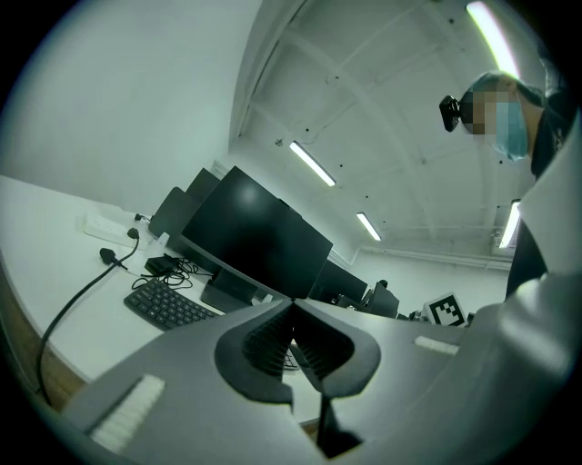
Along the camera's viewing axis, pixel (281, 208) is 518 millimetres out.
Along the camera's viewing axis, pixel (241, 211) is 454 millimetres out.
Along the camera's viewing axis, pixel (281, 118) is 2474 millimetres out.
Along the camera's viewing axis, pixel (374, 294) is 776 millimetres out.
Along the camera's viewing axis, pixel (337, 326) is 63 millimetres out.
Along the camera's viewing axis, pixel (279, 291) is 499 millimetres out.
